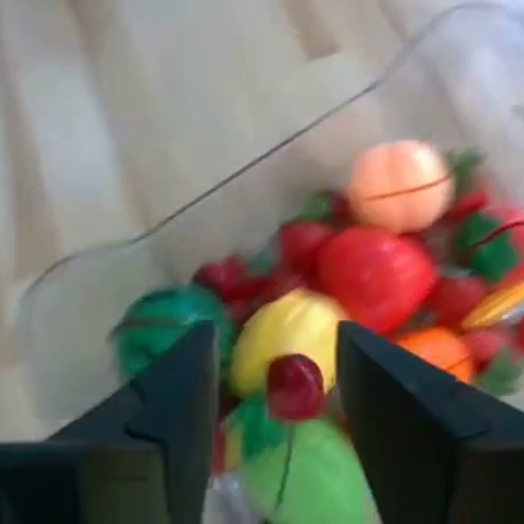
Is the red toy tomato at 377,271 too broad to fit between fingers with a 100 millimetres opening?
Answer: Nope
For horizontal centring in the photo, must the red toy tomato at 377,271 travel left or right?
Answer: Left
